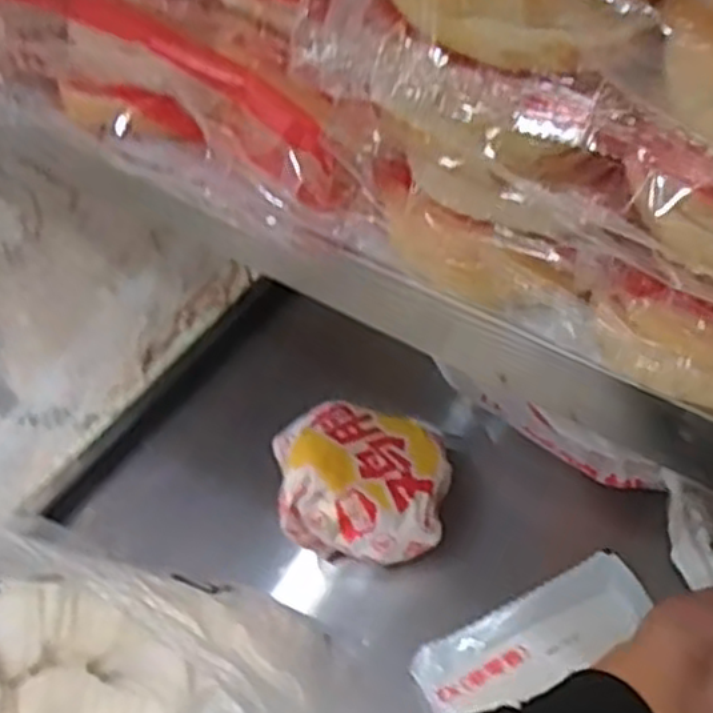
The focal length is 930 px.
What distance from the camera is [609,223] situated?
0.888 feet

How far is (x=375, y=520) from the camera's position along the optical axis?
0.571 m

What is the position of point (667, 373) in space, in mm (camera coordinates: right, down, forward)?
(105, 6, 308)

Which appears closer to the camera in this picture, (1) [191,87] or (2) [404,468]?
(1) [191,87]

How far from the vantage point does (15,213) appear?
0.813m

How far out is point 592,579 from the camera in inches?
21.94

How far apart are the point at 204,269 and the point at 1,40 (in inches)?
13.16

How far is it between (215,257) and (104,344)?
11.1 cm

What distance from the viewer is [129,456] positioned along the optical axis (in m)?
0.712

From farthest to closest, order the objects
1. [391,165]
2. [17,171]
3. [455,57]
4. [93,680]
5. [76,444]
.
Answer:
[17,171], [76,444], [93,680], [391,165], [455,57]

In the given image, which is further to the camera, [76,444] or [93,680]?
[76,444]

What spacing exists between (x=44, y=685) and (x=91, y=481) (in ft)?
0.522

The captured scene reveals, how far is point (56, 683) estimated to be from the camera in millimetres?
559

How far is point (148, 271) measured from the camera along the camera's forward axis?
0.740 metres

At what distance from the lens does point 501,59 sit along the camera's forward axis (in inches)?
9.84

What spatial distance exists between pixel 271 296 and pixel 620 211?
0.527m

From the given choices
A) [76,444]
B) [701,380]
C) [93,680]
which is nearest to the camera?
[701,380]

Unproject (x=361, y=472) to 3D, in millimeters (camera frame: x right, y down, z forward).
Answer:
(4, 71, 571)

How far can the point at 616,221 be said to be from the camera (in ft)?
0.874

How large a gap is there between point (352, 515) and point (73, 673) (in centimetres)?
18.3

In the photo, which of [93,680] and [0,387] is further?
[0,387]

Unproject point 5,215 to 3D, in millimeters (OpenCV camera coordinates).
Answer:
(-289, -117, 810)

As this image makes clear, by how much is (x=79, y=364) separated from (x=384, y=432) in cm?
23.9
